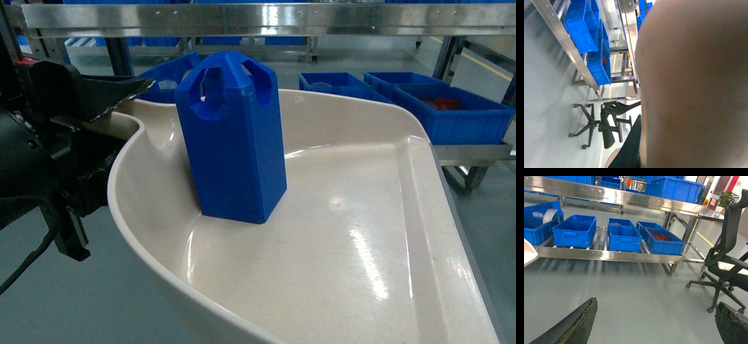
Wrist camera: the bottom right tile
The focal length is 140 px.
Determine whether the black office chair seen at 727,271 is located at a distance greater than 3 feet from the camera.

Yes

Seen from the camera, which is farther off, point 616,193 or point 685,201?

Point 685,201

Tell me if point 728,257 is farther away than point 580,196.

Yes

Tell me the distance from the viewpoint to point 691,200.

4.1 feet

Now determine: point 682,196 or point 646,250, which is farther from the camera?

Point 646,250

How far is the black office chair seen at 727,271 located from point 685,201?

2.6 feet

